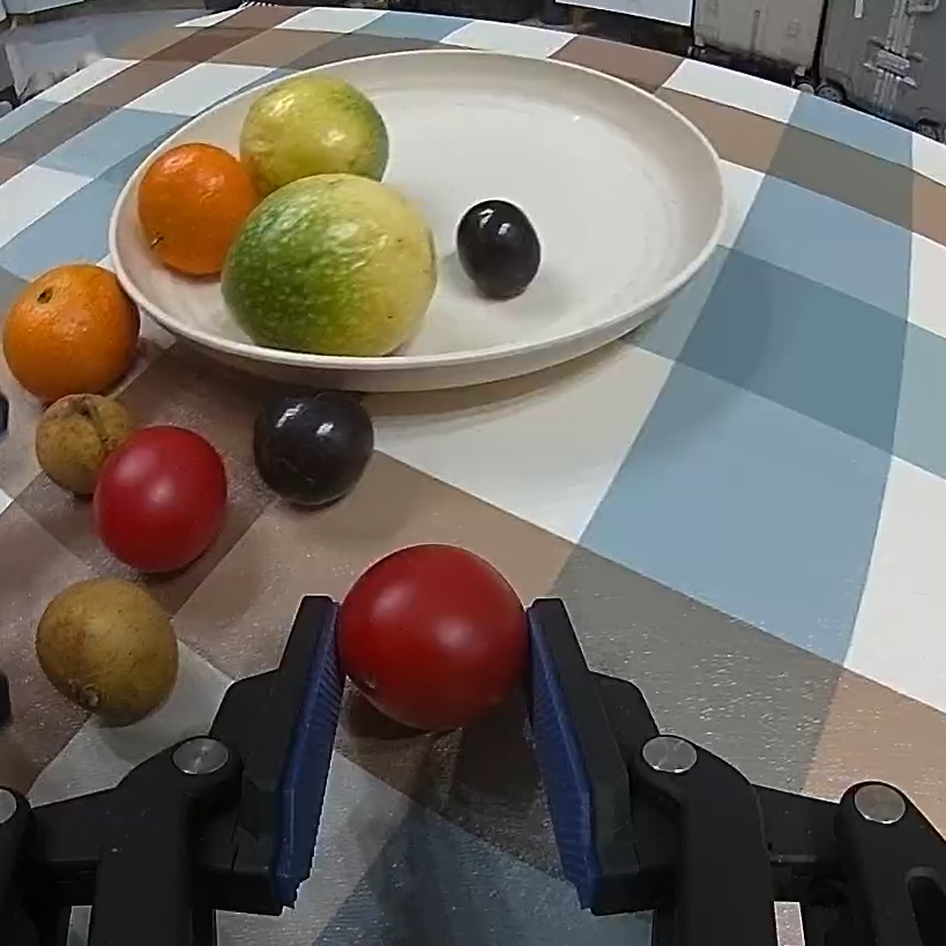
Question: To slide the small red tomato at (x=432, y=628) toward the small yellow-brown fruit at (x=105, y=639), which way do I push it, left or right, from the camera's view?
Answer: left

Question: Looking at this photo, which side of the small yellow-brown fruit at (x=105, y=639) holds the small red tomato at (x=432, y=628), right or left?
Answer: right

